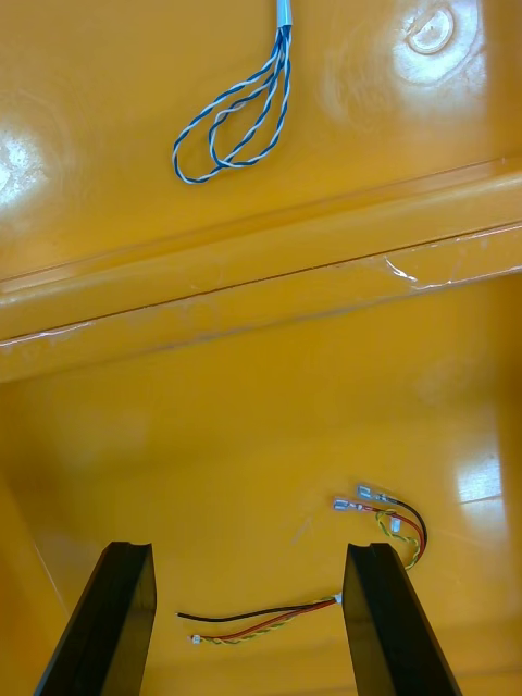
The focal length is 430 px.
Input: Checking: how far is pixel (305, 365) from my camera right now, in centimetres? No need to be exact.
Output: 22 cm
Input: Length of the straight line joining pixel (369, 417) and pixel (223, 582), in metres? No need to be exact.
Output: 0.14 m
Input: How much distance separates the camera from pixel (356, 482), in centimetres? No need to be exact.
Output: 24 cm
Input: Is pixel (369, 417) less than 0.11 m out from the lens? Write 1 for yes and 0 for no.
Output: 0
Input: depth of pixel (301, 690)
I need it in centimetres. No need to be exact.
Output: 29 cm
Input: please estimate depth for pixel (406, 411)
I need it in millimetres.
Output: 224 mm
